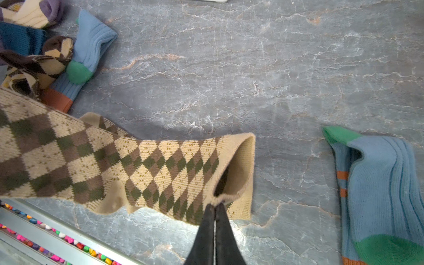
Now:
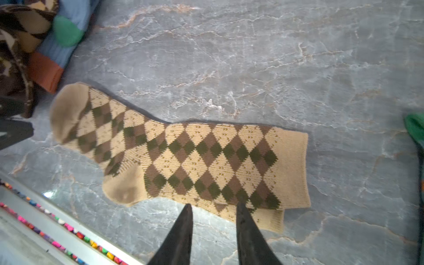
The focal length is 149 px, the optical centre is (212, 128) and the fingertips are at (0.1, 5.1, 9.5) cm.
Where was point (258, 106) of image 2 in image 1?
[228, 125]
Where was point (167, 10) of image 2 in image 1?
[160, 57]
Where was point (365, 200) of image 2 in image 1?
[304, 188]
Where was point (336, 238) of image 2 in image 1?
[287, 219]
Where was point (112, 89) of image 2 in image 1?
[115, 116]
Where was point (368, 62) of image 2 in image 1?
[298, 94]
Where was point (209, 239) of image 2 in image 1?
[195, 233]
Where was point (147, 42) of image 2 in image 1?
[144, 80]
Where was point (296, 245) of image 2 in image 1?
[260, 228]
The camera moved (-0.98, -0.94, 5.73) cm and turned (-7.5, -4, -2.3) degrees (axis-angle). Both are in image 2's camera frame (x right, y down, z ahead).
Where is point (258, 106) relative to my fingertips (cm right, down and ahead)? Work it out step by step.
Same point in image 1: (228, 125)
Lens distortion: small
Without the rotation = (228, 125) rotated by (7.5, 4, 2.3) degrees = (239, 106)
Parallax in x = 239 - 258 = -19 px
Pixels from centre = 239 - 212 = 27 px
Depth = (focal length · move right - pixels from centre · move ahead) / parallax = (149 · (-0.98) - 27 · 5.73) / (-19) = (-146.02 - 154.71) / (-19) = -300.73 / (-19) = 15.8 cm
Right of the camera ≈ 4.8 cm
Down from the camera ≈ -2.2 cm
From the fingertips = (right, down, depth) - fingertips = (4.8, -2.2, 15.8) - (0.1, 5.1, 9.5) = (4.7, -7.3, 6.3) cm
If I closed now, would that point be between the fingertips? no
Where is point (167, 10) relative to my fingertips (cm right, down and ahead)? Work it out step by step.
Same point in image 1: (160, 57)
Lens distortion: small
Without the rotation = (160, 57) rotated by (7.5, 4, 2.3) degrees = (171, 31)
Parallax in y = 31 - 10 = 21 px
Pixels from centre = 31 - 128 = -97 px
Depth = (focal length · move down - pixels from centre · move ahead) / parallax = (149 · (-0.94) - (-97) · 5.73) / 21 = (-140.06 - (-555.81)) / 21 = 415.75 / 21 = 19.8 cm
Right of the camera ≈ -6.1 cm
Down from the camera ≈ -14.8 cm
From the fingertips = (right, down, depth) - fingertips = (-6.1, -14.8, 19.8) - (0.1, 5.1, 9.5) = (-6.2, -19.9, 10.3) cm
If I closed now, would that point be between the fingertips? no
